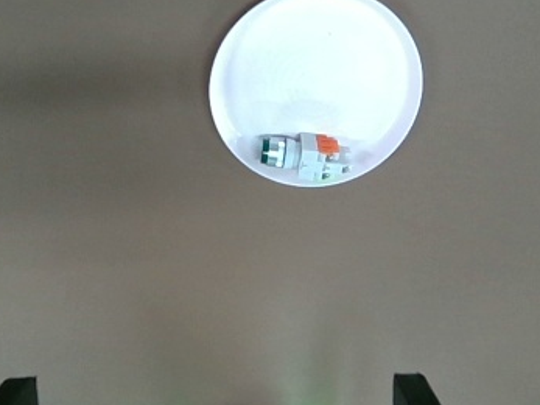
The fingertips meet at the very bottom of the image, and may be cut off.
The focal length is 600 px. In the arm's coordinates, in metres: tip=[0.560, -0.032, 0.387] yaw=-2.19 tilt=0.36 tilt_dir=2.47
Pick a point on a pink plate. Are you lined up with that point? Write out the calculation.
Pink plate: at (315, 64)
Where the gripper would land: (244, 30)
Offset right in the picture ≈ 0.061 m
Offset up in the picture ≈ -0.032 m
Picture right, in the arm's axes = (cos(yaw), sin(yaw)) = (cos(-2.19), sin(-2.19)) = (-0.580, -0.814)
Picture up, in the arm's axes = (-sin(yaw), cos(yaw)) = (0.814, -0.580)
Move = offset right × picture right + offset up × picture up = 0.061 × (-0.580, -0.814) + (-0.032) × (0.814, -0.580) = (-0.061, -0.031) m
Target = tip + move = (0.560, -0.032) + (-0.061, -0.031) = (0.499, -0.063) m
Length of the move = √((-0.061)² + (-0.031)²) = 0.068 m
Lined up (within 0.02 m)? 0.068 ≥ 0.02, so no
